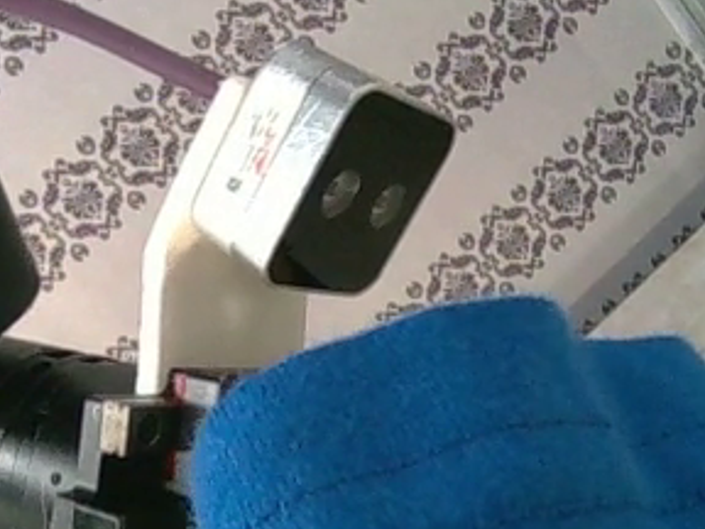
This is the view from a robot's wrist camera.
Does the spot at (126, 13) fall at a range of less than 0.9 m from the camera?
Yes
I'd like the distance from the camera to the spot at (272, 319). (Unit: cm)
22 cm.
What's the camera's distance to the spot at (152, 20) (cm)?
72 cm, roughly.
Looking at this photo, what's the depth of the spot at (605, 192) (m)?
Its depth is about 0.86 m.
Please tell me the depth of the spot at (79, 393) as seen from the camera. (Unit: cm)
I'd say 22 cm.
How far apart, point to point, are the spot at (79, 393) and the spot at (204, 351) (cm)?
4 cm or so.
